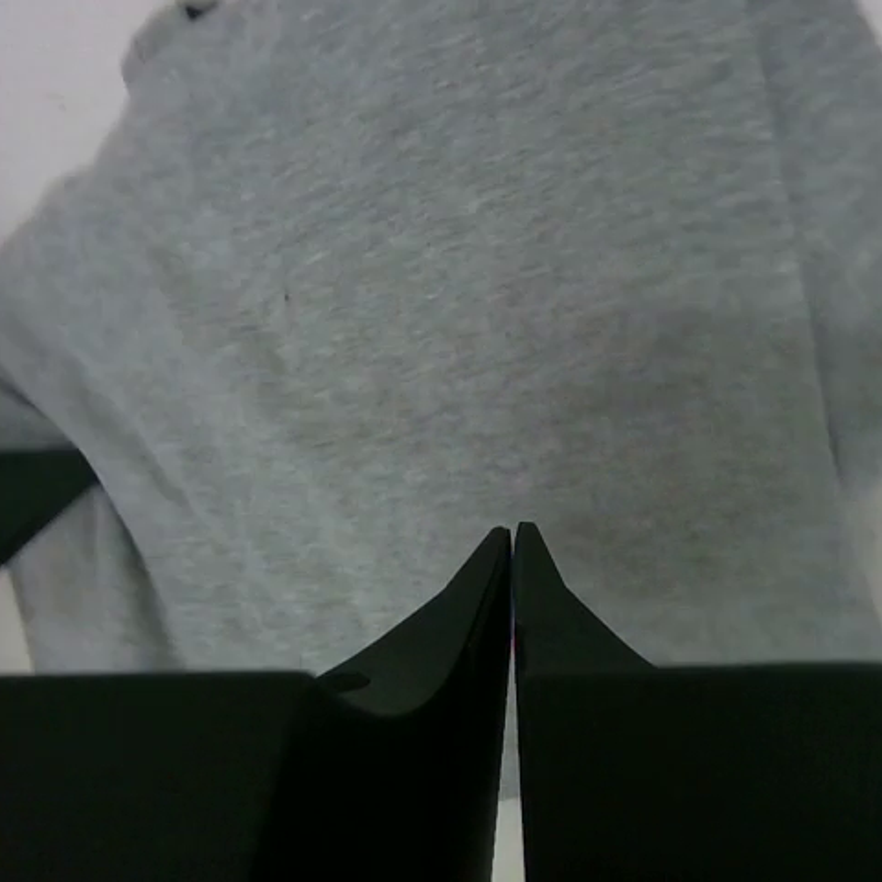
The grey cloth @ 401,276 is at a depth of 20.0 cm.
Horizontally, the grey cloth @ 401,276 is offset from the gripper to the left.
